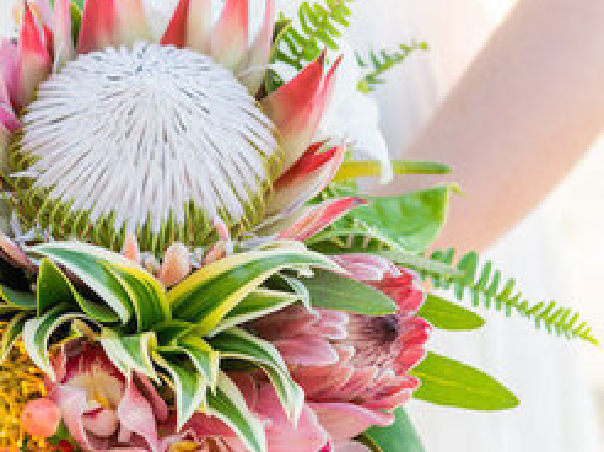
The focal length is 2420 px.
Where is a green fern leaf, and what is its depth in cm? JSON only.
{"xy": [502, 293], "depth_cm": 105.9}
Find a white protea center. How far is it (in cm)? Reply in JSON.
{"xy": [143, 148], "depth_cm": 100.0}
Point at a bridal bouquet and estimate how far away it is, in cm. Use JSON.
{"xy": [101, 296], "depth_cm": 95.7}
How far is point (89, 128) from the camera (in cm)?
100.1
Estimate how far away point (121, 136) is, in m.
1.001
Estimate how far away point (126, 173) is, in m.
0.999
